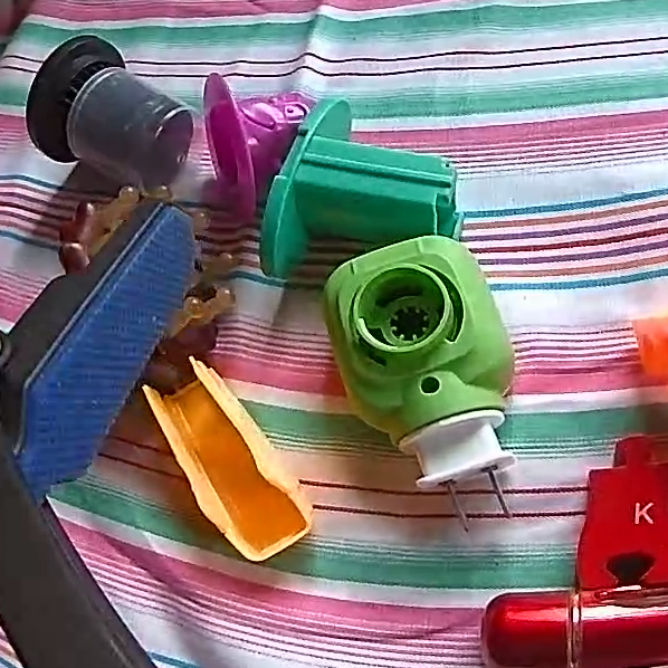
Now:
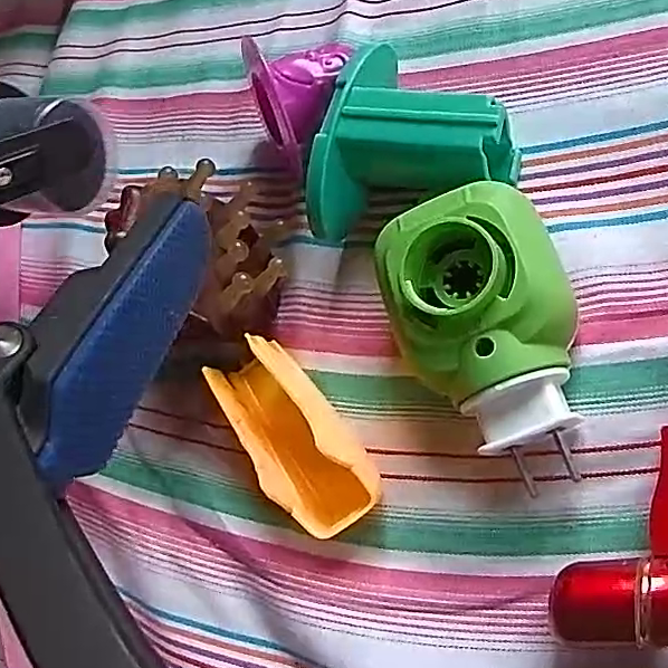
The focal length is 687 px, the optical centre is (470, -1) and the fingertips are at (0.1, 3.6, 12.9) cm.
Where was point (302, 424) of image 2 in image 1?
[239, 448]
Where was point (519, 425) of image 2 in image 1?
[457, 460]
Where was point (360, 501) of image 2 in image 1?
[292, 526]
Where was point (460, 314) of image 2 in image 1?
[409, 353]
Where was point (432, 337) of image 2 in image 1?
[380, 374]
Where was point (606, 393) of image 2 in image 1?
[534, 440]
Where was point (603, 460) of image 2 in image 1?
[530, 501]
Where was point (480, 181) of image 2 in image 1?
[431, 235]
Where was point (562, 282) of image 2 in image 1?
[503, 333]
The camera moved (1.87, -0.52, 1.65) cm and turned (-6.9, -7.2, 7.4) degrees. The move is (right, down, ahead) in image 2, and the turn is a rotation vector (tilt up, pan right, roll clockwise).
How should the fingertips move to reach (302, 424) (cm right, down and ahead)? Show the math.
Match in image 1: (239, 448)
Lens distortion: too large to triangulate
Depth by eye ≈ 17.4 cm
Right of the camera ≈ -5.1 cm
Down from the camera ≈ 12.8 cm
Offset = (right, down, depth) − fingertips = (-5.1, 12.8, 17.4) − (0.1, 3.6, 12.9) = (-5.2, 9.2, 4.5) cm
Between the fingers? no
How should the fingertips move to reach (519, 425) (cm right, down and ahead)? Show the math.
Match in image 1: (457, 460)
Lens distortion: too large to triangulate
Depth by eye ≈ 14.9 cm
Right of the camera ≈ 1.2 cm
Down from the camera ≈ 10.7 cm
Offset = (right, down, depth) − fingertips = (1.2, 10.7, 14.9) − (0.1, 3.6, 12.9) = (1.1, 7.1, 2.0) cm
Between the fingers? no
